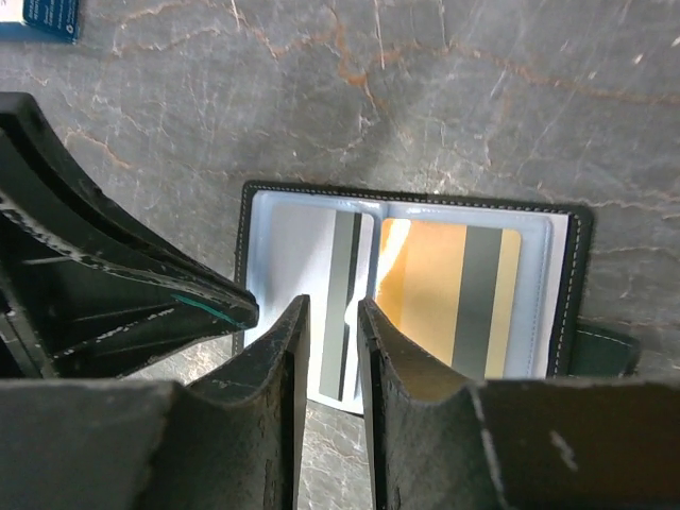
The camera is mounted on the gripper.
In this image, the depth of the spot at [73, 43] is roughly 292 millimetres.
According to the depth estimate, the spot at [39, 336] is 140 millimetres from the camera.
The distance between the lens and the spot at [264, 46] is 209 millimetres.
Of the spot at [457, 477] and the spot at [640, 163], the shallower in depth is the spot at [457, 477].
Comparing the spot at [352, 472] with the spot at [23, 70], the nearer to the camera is the spot at [352, 472].
